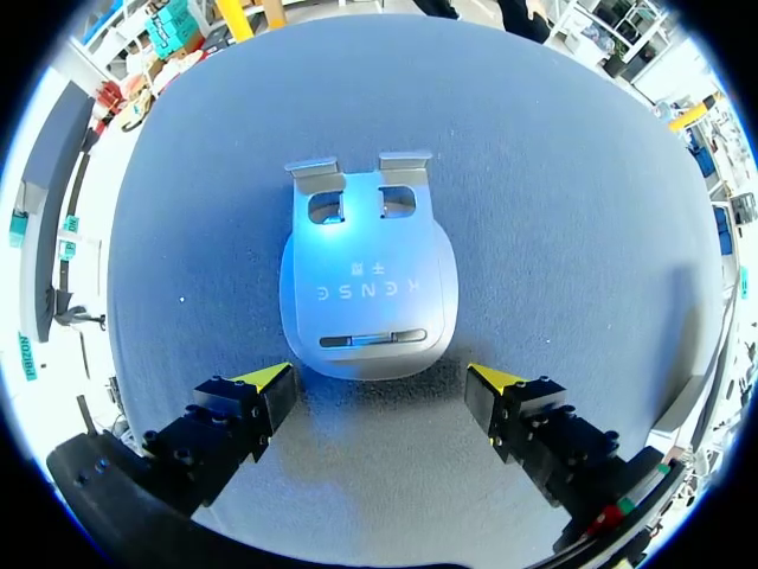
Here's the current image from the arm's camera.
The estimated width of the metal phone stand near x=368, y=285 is 8.3 cm.
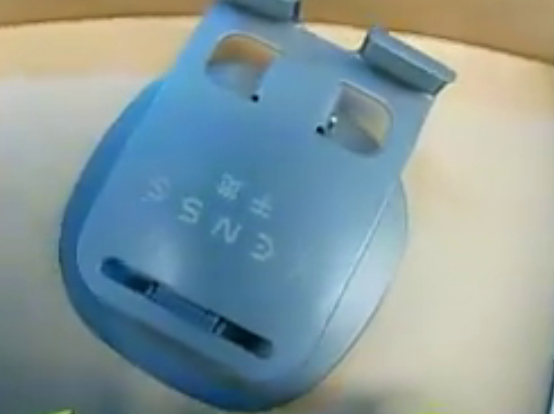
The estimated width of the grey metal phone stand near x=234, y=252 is 7.7 cm.
